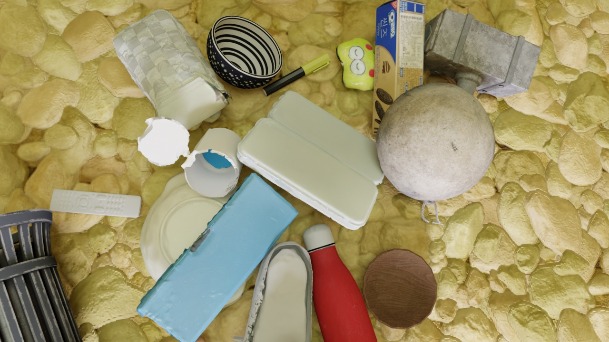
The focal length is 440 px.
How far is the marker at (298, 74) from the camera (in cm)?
72.6
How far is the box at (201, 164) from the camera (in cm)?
62.6
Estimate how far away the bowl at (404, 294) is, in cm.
66.1
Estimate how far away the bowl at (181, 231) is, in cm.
64.3
